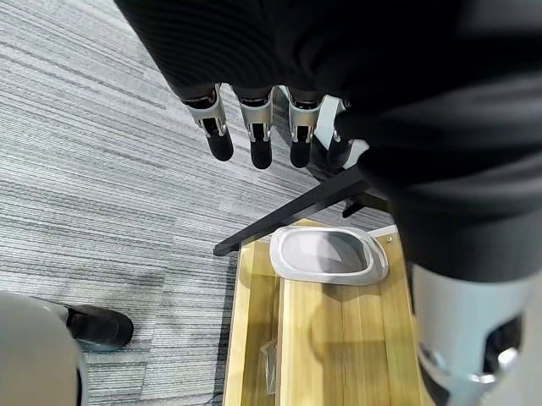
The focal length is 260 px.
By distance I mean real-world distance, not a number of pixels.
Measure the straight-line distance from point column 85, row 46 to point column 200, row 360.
About 32.4 inches
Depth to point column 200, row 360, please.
About 23.5 inches
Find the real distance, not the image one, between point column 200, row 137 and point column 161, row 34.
About 29.9 inches
